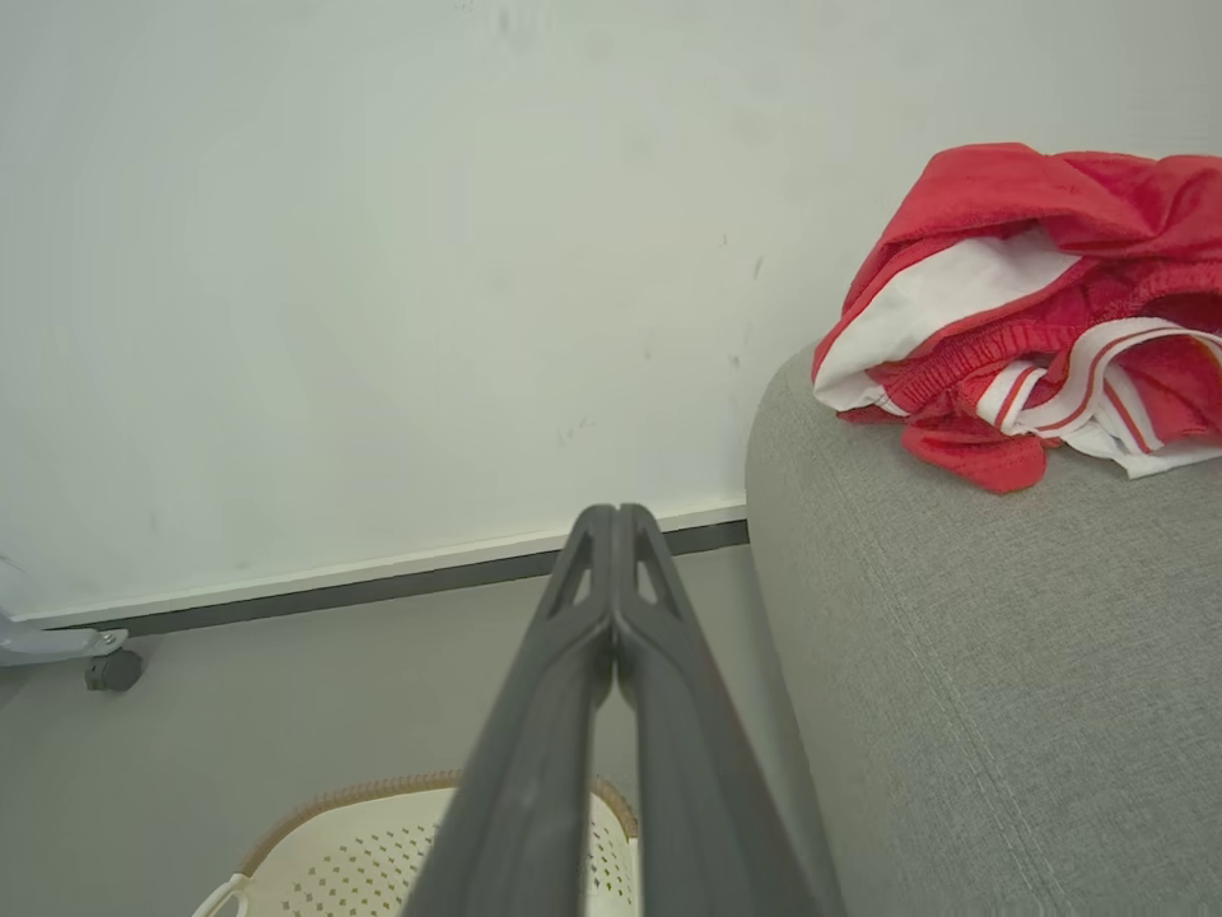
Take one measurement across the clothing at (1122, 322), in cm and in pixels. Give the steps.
Physical size ≈ 14.2 cm
Edges: (1113, 459), (1133, 156)
Size in pixels = √((1133 − 1113)² + (459 − 156)²) = 304 px
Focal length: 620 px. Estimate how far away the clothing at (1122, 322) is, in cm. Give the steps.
Distance = focal length × physical size / size in pixels = 620 × 14.2 / 304 = 29.0 cm
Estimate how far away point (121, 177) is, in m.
0.561
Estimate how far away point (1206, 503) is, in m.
0.247
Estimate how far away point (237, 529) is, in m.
0.797
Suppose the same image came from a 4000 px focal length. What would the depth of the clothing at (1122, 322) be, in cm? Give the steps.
Distance = focal length × physical size / size in pixels = 4000 × 14.2 / 304 = 186.8 cm
